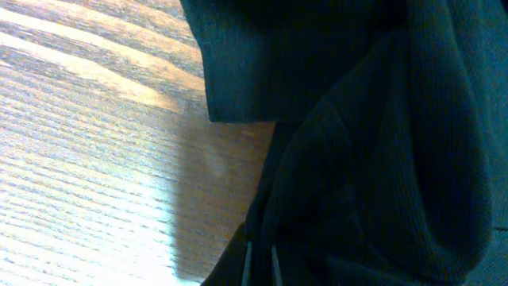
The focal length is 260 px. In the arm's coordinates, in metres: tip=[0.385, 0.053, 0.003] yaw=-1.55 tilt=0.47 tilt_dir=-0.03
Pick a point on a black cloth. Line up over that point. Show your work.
Black cloth: pixel (375, 75)
Where the gripper would land: (252, 224)
Gap right in the image ≈ 0.046 m
Gap up in the image ≈ 0.061 m
Image right, in the arm's axes = (cos(yaw), sin(yaw)) = (cos(-1.55), sin(-1.55)) = (0.021, -1.000)
Image up, in the arm's axes = (-sin(yaw), cos(yaw)) = (1.000, 0.021)
Move = gap right × image right + gap up × image up = 0.046 × (0.021, -1.000) + 0.061 × (1.000, 0.021) = (0.062, -0.045) m
Target = tip + move = (0.385, 0.053) + (0.062, -0.045) = (0.447, 0.008) m
Length of the move = √(0.062² + (-0.045)²) = 0.077 m
Lined up to begin with (within 0.02 m)? 0.077 ≥ 0.02, so no
